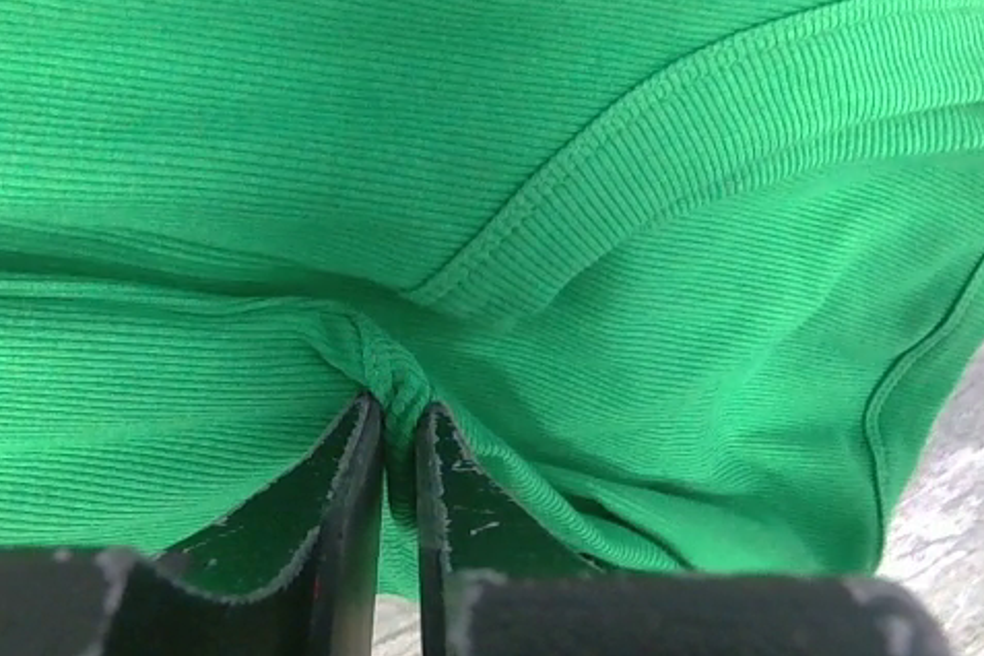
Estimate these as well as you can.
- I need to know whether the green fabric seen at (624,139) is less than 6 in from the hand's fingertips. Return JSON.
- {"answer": true}
